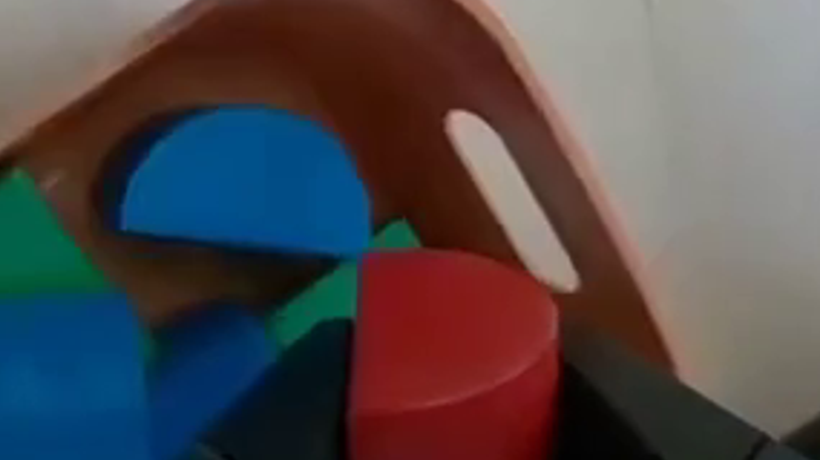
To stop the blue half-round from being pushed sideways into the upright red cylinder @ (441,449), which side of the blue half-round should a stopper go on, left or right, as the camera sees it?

right

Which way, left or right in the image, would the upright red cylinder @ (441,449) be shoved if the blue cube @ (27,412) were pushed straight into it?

right

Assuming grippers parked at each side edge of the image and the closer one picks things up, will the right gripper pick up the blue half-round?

no

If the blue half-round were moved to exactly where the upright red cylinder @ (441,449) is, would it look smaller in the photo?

no

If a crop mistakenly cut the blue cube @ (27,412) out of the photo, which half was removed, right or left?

left

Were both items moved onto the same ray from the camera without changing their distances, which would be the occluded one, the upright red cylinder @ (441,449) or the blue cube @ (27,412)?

the blue cube

